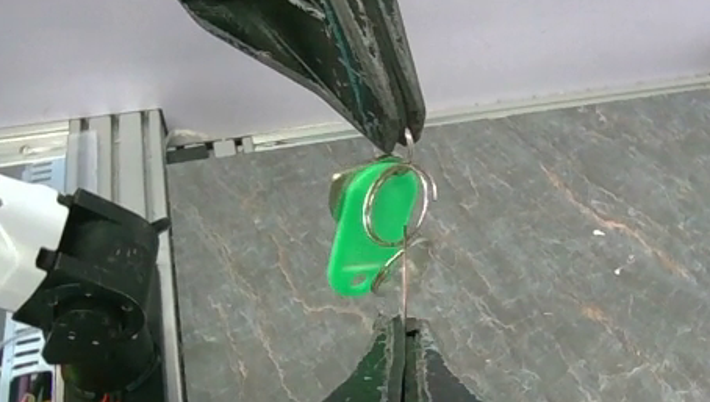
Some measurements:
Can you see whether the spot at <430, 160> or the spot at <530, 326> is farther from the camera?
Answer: The spot at <430, 160>
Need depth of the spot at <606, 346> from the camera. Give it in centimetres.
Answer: Roughly 52.7cm
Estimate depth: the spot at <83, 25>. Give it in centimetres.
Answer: Roughly 66.0cm
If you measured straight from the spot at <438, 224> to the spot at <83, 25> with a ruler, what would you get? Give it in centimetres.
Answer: Roughly 37.5cm
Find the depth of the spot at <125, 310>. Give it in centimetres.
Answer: Roughly 41.7cm
